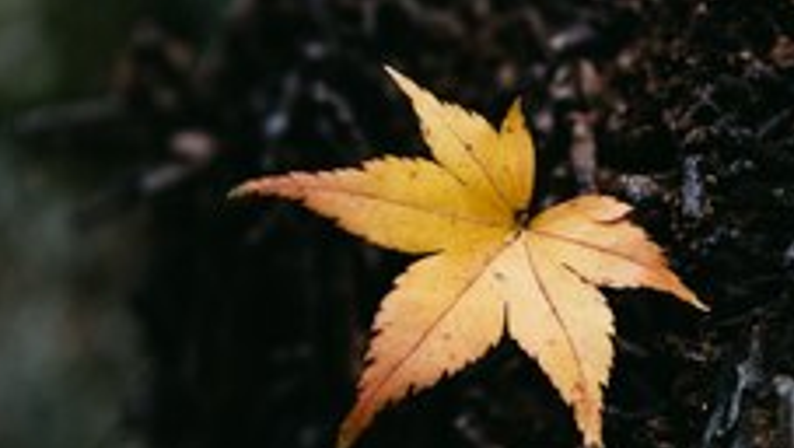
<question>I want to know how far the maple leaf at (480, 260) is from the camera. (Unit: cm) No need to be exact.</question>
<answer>22 centimetres.</answer>
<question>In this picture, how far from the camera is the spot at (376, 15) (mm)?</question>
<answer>269 millimetres.</answer>
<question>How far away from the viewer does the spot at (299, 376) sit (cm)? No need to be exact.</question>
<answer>26 centimetres.</answer>
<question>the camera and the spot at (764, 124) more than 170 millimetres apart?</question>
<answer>Yes.</answer>
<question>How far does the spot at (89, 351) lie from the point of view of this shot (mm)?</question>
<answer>387 millimetres.</answer>
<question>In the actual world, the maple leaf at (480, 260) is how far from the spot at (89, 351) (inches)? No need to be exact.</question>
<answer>7 inches.</answer>
